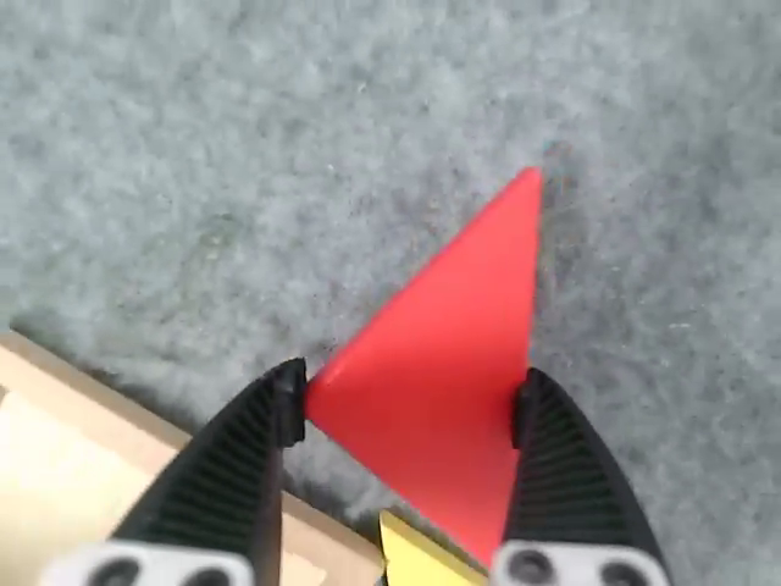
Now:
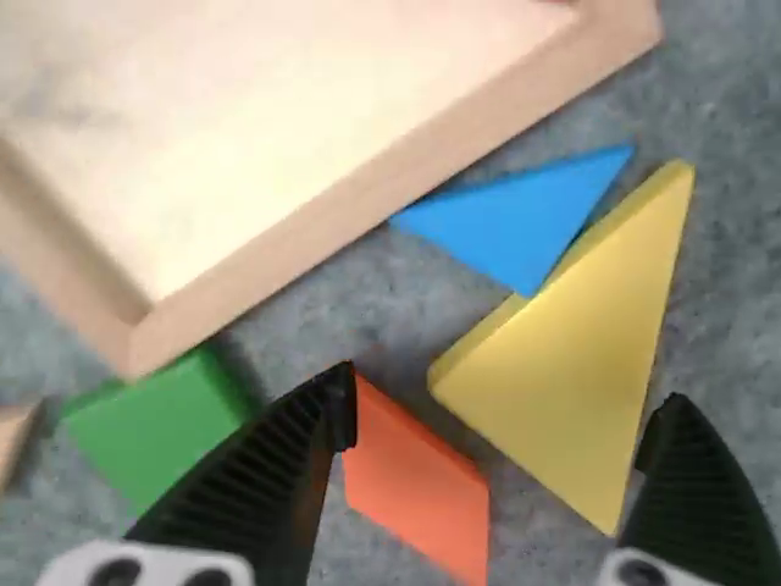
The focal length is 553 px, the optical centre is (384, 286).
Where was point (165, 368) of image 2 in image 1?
out of view
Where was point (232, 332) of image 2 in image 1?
out of view
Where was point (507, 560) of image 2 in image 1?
out of view
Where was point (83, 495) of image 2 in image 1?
out of view
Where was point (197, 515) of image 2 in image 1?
on the gripper
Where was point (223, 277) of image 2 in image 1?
out of view
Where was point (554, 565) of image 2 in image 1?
out of view
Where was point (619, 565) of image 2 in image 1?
on the gripper
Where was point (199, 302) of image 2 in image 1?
out of view
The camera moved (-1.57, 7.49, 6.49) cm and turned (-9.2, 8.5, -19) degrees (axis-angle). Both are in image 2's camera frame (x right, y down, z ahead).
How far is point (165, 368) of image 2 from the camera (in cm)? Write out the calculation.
In image 1: out of view, so can't triangulate
Estimated depth ≈ 12.4 cm
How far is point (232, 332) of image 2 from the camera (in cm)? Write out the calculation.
In image 1: out of view, so can't triangulate
Estimated depth ≈ 13.1 cm
